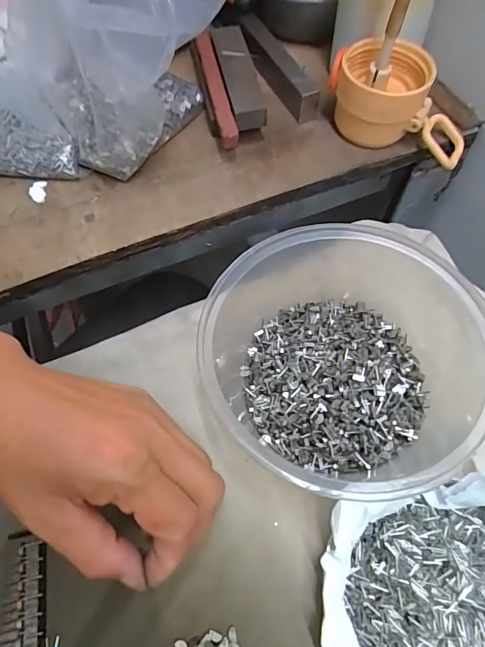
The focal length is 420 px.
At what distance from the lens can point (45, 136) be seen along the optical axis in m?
0.306

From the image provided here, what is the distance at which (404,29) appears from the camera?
27.6 centimetres

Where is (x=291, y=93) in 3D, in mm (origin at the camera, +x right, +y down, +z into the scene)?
(38, -177, 322)

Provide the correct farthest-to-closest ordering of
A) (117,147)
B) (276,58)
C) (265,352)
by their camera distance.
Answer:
(276,58)
(117,147)
(265,352)

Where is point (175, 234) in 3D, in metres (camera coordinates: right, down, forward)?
(-0.047, -0.062, 0.292)

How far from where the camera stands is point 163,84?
0.323m

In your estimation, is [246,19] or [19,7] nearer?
[19,7]

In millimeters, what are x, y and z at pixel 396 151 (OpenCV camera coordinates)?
(117, -131, 317)

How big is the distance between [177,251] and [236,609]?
0.243 m

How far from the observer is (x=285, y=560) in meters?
0.220

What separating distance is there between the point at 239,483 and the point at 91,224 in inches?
7.87

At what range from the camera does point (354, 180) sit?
1.053 ft

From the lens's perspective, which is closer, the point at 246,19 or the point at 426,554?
the point at 426,554

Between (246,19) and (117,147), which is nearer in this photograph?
(117,147)

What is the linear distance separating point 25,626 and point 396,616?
178mm

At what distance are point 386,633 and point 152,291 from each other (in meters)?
0.378

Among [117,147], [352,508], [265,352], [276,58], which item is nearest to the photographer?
[352,508]

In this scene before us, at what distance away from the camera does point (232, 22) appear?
1.114ft

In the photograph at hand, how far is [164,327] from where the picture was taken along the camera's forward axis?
0.967 feet

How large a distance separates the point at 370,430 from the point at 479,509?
7.0cm

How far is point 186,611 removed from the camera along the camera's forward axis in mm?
209

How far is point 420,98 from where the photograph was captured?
284 millimetres

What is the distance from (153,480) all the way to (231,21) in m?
0.354
